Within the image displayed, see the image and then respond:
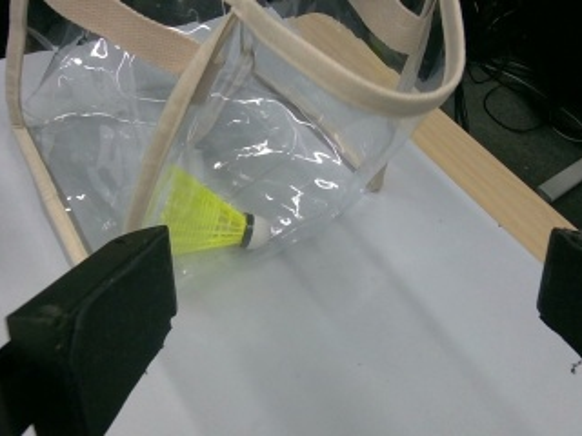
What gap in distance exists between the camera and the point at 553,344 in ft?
0.959

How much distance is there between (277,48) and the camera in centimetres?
15.0

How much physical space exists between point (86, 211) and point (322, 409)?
0.755 feet

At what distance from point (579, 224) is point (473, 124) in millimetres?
511

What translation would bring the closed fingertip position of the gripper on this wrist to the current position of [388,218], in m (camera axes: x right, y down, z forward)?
(0.069, -0.006, 0.236)

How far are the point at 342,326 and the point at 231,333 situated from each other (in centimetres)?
7.9

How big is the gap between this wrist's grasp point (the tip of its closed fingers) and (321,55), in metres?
0.069

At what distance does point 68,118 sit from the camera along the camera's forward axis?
36.4 cm

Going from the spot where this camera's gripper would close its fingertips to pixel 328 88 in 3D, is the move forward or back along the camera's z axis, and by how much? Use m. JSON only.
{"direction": "forward", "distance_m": 0.026}

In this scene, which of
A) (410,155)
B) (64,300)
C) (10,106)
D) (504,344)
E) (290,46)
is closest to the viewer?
(64,300)

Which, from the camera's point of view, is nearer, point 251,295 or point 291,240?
point 251,295

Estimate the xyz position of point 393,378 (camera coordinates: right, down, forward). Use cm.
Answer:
(7.2, 11.2, 26.9)

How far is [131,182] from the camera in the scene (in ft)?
1.115

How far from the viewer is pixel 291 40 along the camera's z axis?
5.71 inches

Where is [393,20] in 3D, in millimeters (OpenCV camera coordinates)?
(66, -126, 246)

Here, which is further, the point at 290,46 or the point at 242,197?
the point at 242,197

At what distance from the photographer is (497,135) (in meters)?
1.429

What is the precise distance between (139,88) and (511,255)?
37.7 cm

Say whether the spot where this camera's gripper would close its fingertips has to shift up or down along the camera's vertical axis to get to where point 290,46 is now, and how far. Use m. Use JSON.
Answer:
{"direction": "up", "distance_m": 0.070}

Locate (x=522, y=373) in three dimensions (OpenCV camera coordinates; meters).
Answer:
(0.172, 0.115, 0.278)

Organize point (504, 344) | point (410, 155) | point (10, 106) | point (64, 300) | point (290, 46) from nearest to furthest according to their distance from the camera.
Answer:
point (64, 300)
point (290, 46)
point (504, 344)
point (10, 106)
point (410, 155)

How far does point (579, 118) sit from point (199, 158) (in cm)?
171.5

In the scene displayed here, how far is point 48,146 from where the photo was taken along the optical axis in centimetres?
34.8

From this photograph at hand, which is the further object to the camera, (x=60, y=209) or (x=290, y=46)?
(x=60, y=209)

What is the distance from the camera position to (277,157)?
37.5 centimetres

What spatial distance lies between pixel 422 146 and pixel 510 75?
157.5 cm

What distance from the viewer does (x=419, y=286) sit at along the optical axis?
12.30 inches
